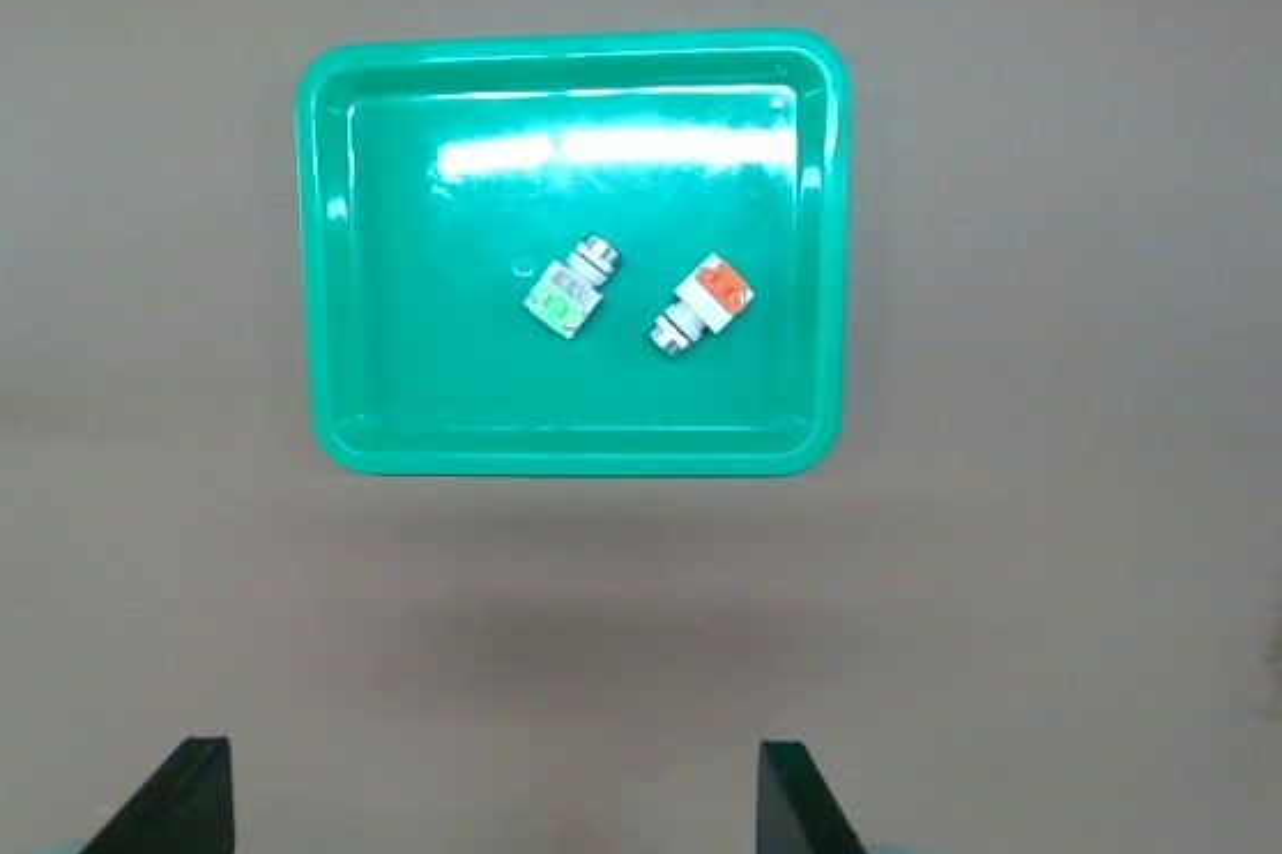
### Not the length, the width: how wide is the green tray in mm? No need to be exact. Digits only.
328

### Say the depth of the green tray. Give it in mm. No need to be exact. Digits only.
564

